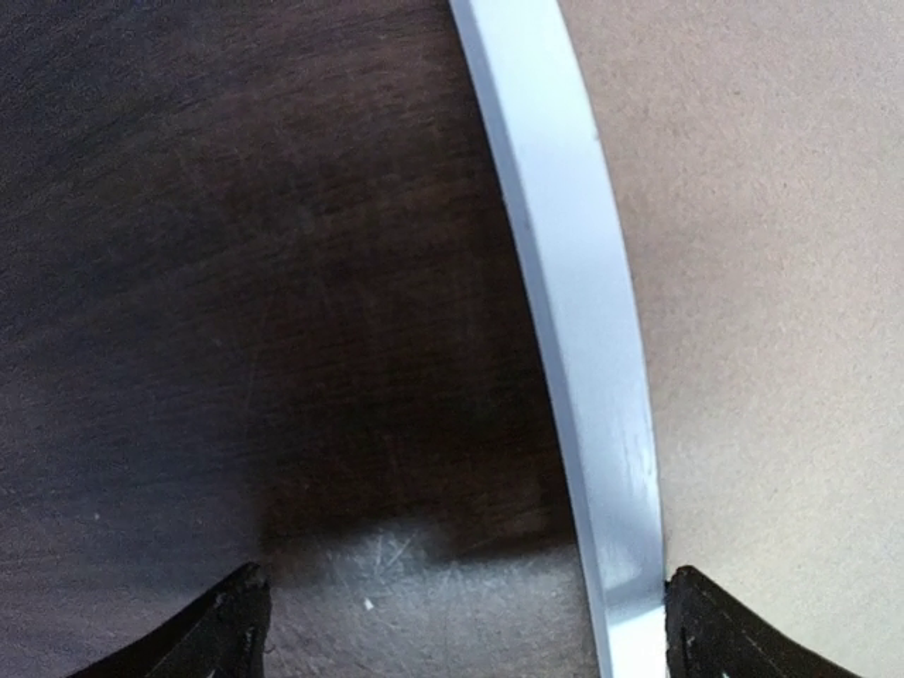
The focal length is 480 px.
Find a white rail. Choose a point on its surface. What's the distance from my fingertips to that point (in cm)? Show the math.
Where the fingertips would meet: pixel (469, 599), depth ≈ 9.3 cm
White rail: pixel (564, 283), depth ≈ 8.8 cm
Forward = object depth − fingertip depth = 8.8 − 9.3 = -0.5 cm
Right of the fingertips ≈ 1.8 cm
Down from the fingertips ≈ -6.6 cm
Total distance = √(forward² + right² + down²) = √((-0.5)² + 1.8² + (-6.6)²) = 6.9 cm
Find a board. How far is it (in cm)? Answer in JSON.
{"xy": [763, 283], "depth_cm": 9.2}
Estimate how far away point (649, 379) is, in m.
0.09
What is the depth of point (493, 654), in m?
0.11
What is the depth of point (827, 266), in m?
0.09
